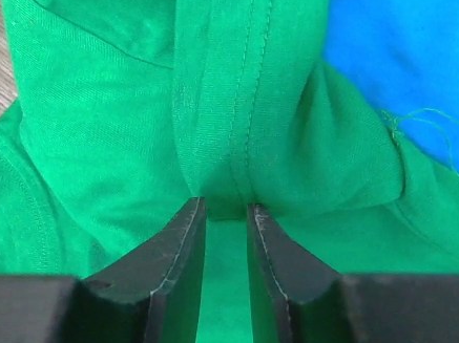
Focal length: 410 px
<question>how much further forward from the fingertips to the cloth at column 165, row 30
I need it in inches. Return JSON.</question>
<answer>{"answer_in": 1.9}</answer>
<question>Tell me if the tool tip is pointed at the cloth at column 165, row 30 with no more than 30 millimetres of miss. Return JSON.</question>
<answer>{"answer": false}</answer>
